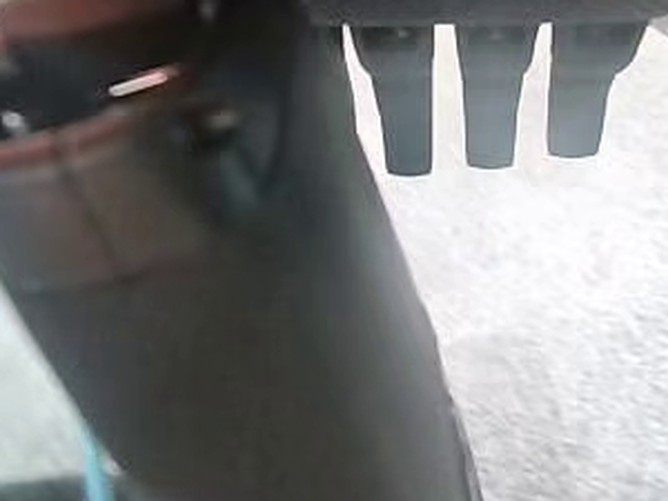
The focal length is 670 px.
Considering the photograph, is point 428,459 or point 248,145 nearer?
point 248,145

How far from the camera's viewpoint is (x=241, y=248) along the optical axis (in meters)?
0.062

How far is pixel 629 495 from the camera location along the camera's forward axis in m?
0.522

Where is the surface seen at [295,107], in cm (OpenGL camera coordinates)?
(-0.3, 1.3, -6.1)

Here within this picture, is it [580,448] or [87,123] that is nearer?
[87,123]

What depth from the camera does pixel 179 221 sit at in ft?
0.193

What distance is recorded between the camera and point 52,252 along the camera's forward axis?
0.197 ft

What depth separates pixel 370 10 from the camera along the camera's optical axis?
7.2 centimetres

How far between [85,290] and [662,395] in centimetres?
57.5

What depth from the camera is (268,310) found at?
0.065 meters

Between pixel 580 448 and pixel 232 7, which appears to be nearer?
pixel 232 7

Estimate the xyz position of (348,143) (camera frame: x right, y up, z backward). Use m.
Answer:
(0.002, 0.011, -0.067)

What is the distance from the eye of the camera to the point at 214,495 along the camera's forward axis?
7.6cm

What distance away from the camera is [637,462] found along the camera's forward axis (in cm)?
52.8

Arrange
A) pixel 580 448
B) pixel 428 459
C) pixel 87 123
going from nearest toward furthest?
pixel 87 123, pixel 428 459, pixel 580 448

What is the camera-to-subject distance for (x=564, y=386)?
0.563 metres

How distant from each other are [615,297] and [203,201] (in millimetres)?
583

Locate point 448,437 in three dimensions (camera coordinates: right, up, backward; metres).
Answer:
(0.015, -0.024, -0.086)

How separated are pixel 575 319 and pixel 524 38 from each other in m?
0.527

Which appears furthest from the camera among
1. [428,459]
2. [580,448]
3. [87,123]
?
[580,448]

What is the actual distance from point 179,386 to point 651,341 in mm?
572

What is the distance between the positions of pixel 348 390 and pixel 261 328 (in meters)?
0.013
